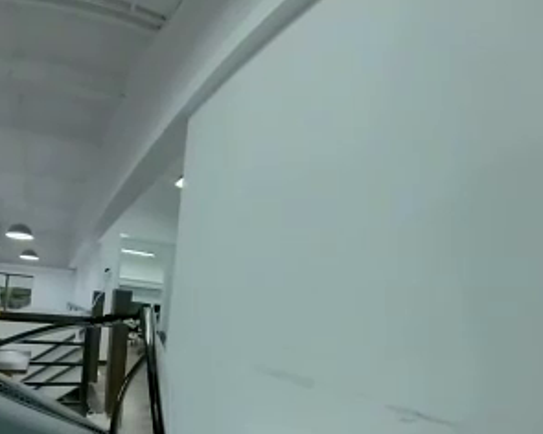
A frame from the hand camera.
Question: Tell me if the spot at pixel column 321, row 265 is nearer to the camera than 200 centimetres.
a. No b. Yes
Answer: b.

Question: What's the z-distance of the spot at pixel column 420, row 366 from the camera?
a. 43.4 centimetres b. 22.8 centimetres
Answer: a.

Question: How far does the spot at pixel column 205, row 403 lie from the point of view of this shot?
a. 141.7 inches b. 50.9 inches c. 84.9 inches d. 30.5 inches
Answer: d.

